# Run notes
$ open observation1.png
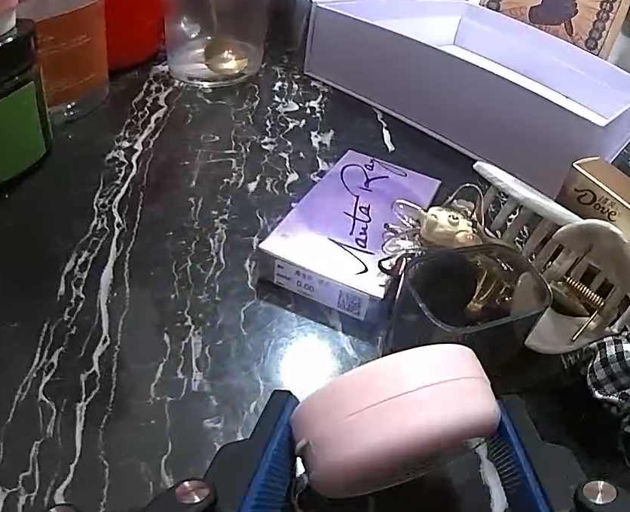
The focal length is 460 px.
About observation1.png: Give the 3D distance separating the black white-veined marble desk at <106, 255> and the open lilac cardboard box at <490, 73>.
Approx. 22.1 cm
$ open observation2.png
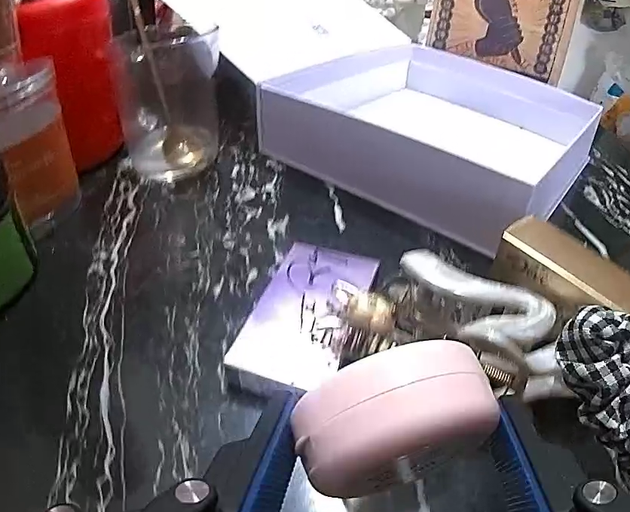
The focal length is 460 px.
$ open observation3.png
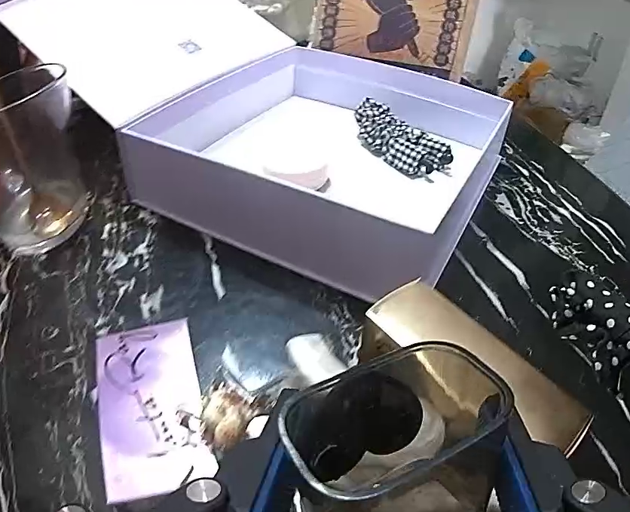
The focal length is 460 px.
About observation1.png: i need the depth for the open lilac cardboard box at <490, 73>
Approx. 23.8 cm
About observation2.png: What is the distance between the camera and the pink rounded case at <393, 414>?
Approx. 8.7 cm
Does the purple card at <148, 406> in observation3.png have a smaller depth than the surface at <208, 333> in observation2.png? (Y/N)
Y
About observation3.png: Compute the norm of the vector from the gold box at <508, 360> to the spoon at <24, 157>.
Approx. 28.3 cm
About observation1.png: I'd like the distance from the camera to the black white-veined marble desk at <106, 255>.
Approx. 18.5 cm
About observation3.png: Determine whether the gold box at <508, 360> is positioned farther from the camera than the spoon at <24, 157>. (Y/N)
N
